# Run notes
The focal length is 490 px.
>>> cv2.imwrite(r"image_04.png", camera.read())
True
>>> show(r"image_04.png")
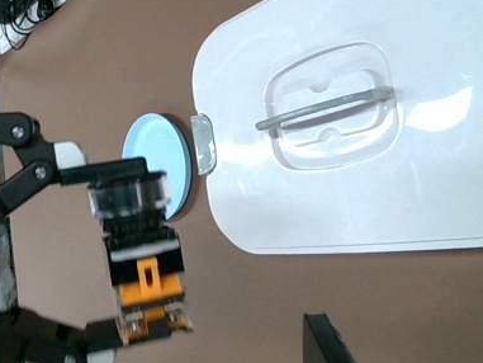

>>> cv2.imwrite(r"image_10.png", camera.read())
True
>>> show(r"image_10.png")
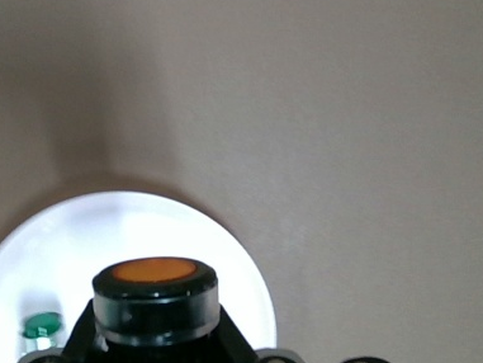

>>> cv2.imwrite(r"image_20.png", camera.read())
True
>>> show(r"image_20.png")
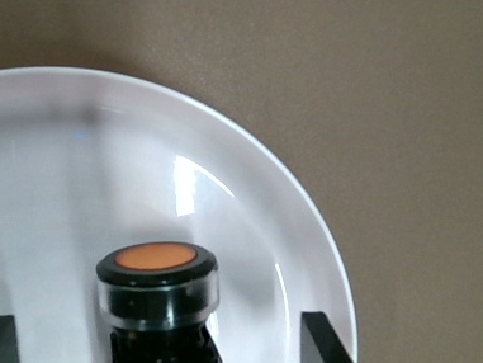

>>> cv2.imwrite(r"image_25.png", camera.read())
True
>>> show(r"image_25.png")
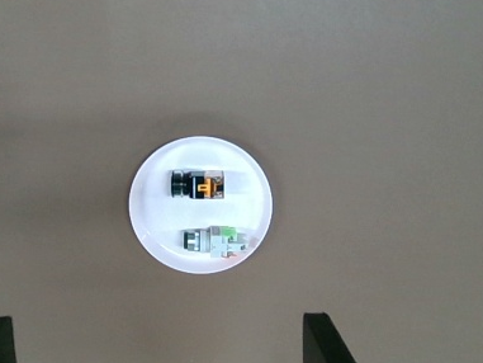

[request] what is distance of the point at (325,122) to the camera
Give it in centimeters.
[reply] 63.5 cm
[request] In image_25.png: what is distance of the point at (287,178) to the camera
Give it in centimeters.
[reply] 65.1 cm
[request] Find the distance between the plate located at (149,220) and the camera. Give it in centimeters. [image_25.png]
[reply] 64.8 cm
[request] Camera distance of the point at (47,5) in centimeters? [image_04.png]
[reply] 105.8 cm
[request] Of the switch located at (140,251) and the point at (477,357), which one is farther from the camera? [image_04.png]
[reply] the point at (477,357)
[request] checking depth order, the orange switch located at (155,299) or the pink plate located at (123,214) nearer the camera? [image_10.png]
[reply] the orange switch
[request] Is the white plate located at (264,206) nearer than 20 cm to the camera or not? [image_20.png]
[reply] yes
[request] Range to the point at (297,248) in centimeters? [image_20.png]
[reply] 16.5 cm
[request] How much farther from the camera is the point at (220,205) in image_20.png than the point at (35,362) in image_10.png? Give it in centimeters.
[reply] 4.3 cm
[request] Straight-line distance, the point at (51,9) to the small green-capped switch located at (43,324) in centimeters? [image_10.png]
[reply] 18.5 cm
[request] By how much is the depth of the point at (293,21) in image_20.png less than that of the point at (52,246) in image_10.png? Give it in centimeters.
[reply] 12.8 cm
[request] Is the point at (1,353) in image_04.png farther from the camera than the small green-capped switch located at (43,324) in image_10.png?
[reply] no
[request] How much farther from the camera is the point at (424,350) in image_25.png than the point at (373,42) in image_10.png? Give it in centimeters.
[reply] 42.1 cm
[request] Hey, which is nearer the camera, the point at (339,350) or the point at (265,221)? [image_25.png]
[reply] the point at (339,350)
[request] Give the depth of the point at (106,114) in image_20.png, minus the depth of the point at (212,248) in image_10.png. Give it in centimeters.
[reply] -16.3 cm
